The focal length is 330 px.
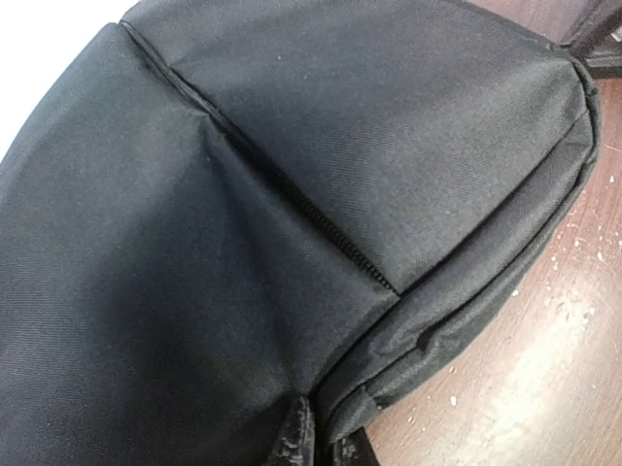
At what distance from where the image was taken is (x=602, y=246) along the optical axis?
0.559 ft

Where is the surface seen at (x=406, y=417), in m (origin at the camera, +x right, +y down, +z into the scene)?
(0.051, 0.103, 0.169)

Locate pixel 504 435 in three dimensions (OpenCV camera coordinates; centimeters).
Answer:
(11.1, 11.5, 15.0)

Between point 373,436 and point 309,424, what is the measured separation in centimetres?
11.8

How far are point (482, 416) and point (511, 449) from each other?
0.103 feet

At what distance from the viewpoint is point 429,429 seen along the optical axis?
163 millimetres

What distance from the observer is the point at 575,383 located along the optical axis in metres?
0.148

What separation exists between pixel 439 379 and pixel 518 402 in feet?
0.176

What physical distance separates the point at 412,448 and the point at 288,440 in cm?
13.5

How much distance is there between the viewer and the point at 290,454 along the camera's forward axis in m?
0.062

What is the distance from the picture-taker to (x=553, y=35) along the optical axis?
0.781 feet

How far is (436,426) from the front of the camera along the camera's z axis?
0.163 m

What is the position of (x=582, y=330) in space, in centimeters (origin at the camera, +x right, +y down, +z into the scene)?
(16.9, 5.6, 15.8)

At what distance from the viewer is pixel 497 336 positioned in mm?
172

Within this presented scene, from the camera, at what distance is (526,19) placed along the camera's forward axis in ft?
0.825

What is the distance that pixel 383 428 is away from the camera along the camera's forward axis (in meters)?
0.169
